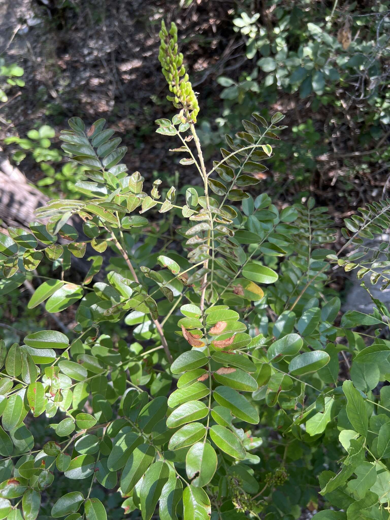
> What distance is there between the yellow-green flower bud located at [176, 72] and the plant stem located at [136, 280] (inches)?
8.5 inches
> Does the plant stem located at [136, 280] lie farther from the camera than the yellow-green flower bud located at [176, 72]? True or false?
true
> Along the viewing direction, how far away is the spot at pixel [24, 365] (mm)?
398 millimeters
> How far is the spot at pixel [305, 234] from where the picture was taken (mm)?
495 millimeters
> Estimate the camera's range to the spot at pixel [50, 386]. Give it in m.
0.401 meters
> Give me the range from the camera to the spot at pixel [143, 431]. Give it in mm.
411 millimeters
